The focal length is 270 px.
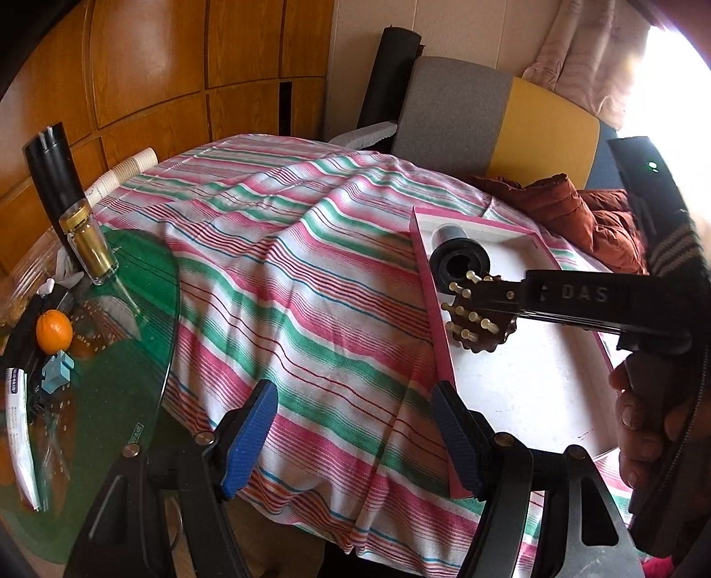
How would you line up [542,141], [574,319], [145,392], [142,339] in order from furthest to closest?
[542,141]
[142,339]
[145,392]
[574,319]

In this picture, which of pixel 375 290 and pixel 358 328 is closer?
pixel 358 328

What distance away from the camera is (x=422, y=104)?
0.786 metres

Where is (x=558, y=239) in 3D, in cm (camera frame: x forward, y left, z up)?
(37.1, -36.6, 12.6)

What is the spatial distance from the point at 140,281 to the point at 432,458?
32.6 cm

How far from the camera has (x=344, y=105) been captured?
1.122m

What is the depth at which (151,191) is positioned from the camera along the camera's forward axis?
385 millimetres

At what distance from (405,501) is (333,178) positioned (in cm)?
43.8

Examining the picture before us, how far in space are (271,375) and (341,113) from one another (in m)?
1.453

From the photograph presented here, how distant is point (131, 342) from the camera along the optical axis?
189 millimetres

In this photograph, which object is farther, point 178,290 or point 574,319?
point 178,290

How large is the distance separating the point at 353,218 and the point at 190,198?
0.269m

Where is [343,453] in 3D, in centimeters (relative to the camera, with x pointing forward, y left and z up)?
(15.3, 0.6, -8.9)

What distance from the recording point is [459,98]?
2.337ft

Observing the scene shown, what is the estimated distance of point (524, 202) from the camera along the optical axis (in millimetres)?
401

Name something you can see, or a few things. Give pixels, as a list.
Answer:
- glass side table (147,311)

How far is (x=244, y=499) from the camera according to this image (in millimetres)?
143

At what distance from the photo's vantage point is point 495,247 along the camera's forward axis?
318 millimetres
